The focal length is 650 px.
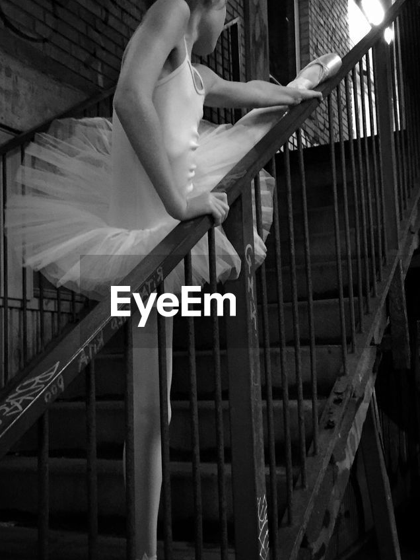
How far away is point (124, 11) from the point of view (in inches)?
190

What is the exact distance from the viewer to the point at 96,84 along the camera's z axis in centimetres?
446

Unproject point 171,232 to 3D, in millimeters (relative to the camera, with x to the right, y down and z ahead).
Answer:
(-90, -109, 1497)

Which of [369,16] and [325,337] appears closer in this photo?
[325,337]

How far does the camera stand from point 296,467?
225cm

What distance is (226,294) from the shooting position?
5.89ft

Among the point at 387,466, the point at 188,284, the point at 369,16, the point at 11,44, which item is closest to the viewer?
the point at 188,284

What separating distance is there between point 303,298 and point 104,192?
5.39 feet

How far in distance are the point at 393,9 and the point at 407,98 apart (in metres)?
0.50

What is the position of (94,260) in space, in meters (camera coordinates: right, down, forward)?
(-0.31, -0.05, 1.75)

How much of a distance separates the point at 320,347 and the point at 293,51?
691cm

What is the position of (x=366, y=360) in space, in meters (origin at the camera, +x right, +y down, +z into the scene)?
(0.63, 0.33, 2.64)

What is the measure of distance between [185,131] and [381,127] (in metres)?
1.79

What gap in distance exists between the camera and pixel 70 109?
3.62 meters

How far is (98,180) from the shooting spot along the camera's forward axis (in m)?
2.06

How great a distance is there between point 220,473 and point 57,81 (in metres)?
3.18

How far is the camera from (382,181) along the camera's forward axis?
3.25 m

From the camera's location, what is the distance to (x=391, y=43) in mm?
3687

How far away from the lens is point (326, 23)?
9592mm

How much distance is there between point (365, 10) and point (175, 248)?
460 inches

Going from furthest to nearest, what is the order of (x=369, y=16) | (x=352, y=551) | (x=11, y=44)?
(x=369, y=16) > (x=352, y=551) > (x=11, y=44)

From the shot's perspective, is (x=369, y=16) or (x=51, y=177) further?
(x=369, y=16)

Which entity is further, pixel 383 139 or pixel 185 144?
pixel 383 139
